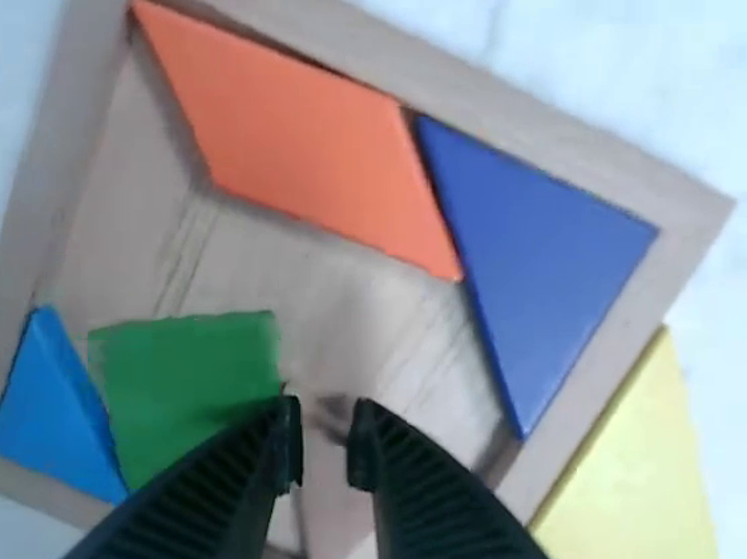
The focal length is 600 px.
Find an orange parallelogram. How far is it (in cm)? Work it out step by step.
Pixel: (297, 140)
Endpoints: (271, 207), (326, 70)
Span in pixels = √((326 - 271)² + (207 - 70)²) = 148 px
Physical span ≈ 2.5 cm
Depth = focal length · physical span / span in pixels = 600 · 2.5 / 148 = 10.1 cm
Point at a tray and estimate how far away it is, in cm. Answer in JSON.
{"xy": [36, 226], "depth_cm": 11.6}
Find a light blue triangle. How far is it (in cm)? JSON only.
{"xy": [49, 405], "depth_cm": 12.8}
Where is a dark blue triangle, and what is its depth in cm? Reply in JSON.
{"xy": [534, 278], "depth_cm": 10.8}
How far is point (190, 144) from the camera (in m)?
0.110
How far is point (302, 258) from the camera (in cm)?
11.6
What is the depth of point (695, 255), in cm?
10.6
